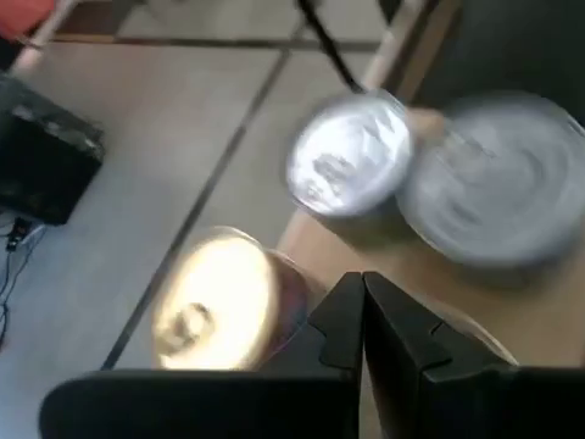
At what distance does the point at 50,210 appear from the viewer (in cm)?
243.8

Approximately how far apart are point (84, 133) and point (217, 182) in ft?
4.304

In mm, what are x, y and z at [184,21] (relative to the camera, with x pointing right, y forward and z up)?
(-717, 2728, 1330)

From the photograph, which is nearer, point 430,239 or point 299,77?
point 430,239

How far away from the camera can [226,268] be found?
20.7 cm

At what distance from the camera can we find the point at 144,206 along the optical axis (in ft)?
6.930

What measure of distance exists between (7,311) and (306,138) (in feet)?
9.365

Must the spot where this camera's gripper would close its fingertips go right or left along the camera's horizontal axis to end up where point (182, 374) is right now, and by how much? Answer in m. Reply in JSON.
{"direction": "left", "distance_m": 0.030}

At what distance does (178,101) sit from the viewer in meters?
2.353

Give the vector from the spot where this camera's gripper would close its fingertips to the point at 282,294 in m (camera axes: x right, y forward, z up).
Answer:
(-0.025, 0.077, -0.015)

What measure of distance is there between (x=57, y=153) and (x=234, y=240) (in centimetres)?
260.9

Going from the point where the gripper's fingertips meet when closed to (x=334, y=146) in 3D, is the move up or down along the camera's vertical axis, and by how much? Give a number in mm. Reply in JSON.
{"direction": "up", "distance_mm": 62}

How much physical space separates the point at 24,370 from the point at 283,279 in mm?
2481

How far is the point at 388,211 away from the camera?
0.218m

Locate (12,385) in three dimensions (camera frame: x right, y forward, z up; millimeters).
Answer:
(-1420, 2133, -851)

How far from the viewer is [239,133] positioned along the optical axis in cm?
191.8

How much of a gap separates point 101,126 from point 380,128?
2940 mm

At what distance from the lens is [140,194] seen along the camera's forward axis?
2.175 m

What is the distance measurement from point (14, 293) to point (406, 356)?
3.009 m

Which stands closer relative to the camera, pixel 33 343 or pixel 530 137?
pixel 530 137

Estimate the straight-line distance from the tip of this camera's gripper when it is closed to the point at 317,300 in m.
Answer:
0.109

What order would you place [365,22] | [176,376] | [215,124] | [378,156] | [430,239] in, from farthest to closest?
[215,124] → [365,22] → [378,156] → [430,239] → [176,376]

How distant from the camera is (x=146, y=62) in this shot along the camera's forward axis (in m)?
2.780

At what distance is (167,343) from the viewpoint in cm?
20.8

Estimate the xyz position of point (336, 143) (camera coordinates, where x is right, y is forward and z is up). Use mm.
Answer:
(26, 226, 44)

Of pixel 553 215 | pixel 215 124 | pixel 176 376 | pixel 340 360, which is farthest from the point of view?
pixel 215 124
